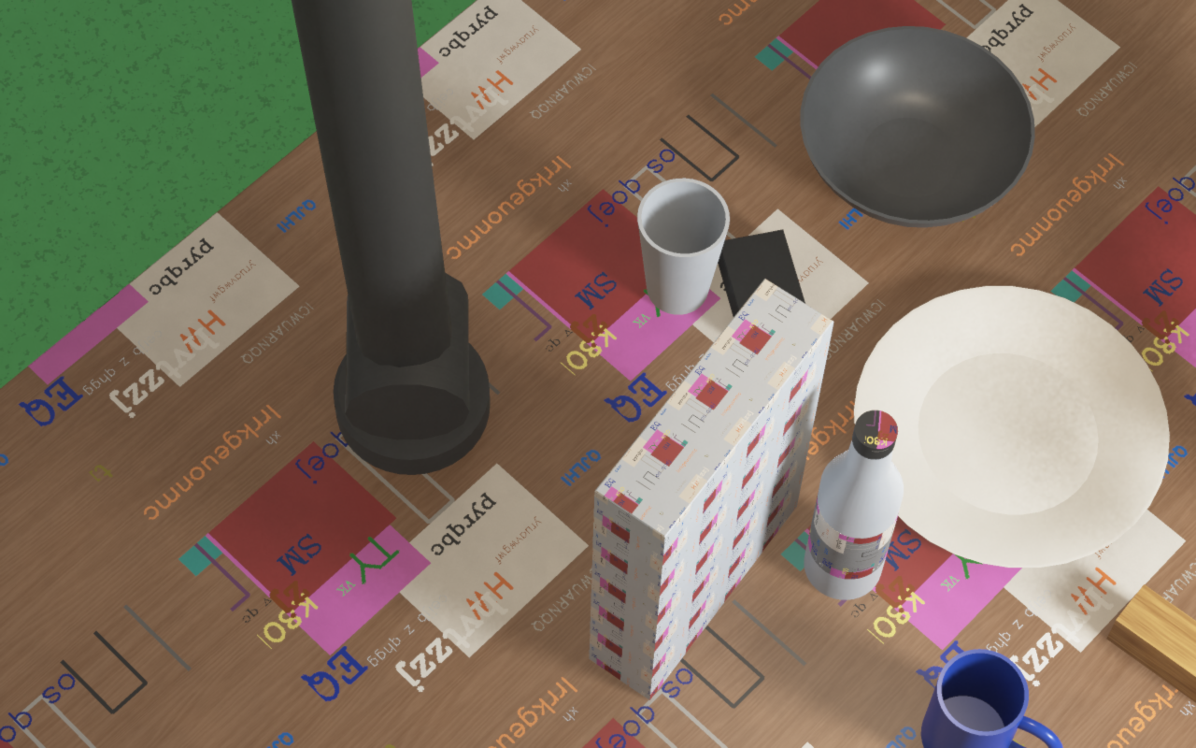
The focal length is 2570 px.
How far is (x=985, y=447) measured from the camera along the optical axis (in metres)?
2.015

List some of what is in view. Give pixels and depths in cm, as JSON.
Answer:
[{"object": "cup", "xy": [681, 230], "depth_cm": 205.3}, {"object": "bowl", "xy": [917, 126], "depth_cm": 215.3}]

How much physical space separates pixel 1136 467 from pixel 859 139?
14.39 inches

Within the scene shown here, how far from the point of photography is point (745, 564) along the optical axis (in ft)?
6.368

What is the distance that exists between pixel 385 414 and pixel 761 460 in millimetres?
311

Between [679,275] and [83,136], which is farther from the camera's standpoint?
[83,136]

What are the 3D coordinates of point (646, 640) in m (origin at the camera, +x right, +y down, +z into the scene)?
(0.034, 0.188, 1.822)

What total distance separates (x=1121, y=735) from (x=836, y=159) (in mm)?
531

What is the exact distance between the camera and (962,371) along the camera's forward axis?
80.55 inches

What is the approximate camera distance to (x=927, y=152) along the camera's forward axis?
7.026 ft

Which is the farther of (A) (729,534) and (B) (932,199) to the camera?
(B) (932,199)

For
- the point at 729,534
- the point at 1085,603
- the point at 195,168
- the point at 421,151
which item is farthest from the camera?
the point at 195,168

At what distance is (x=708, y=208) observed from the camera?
2.015 metres

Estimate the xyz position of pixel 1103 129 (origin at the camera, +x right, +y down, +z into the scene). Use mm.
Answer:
(424, -205, 2160)

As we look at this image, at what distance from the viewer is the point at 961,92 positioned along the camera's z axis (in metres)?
2.151

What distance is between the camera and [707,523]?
5.715 feet

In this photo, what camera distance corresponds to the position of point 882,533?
1859 mm

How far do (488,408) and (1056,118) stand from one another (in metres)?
0.553
